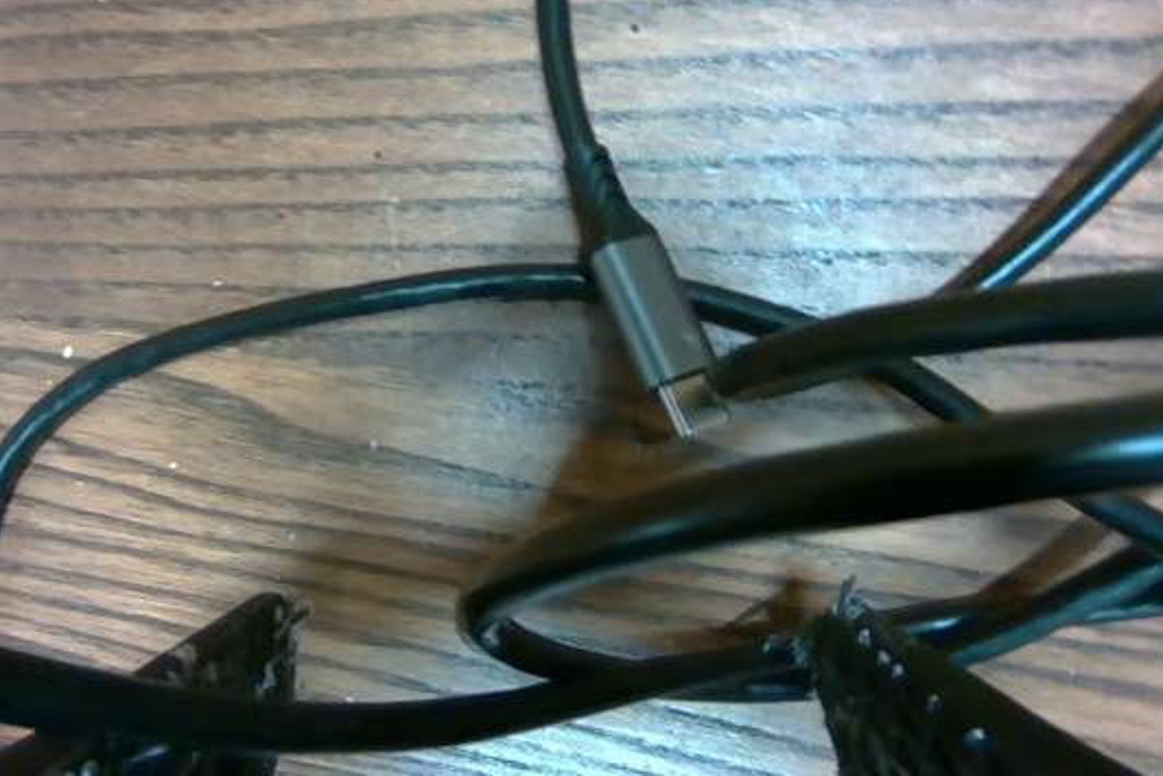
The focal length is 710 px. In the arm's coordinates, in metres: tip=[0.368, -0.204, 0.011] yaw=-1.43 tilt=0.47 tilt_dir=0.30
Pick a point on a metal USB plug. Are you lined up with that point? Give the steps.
Metal USB plug: at (630, 263)
Where the gripper would land: (563, 598)
Gap right in the image: about 0.009 m
Gap up in the image: about 0.051 m
Image right, in the arm's axes = (cos(yaw), sin(yaw)) = (cos(-1.43), sin(-1.43)) = (0.140, -0.990)
Image up, in the arm's axes = (-sin(yaw), cos(yaw)) = (0.990, 0.140)
Move = gap right * image right + gap up * image up = 0.009 * (0.140, -0.990) + 0.051 * (0.990, 0.140) = (0.052, -0.002) m
Target = tip + move = (0.368, -0.204) + (0.052, -0.002) = (0.420, -0.206) m
Distance to move = sqrt(0.052^2 + (-0.002)^2) = 0.052 m
Lined up (within 0.02 m)? 0.052 >= 0.02, so no
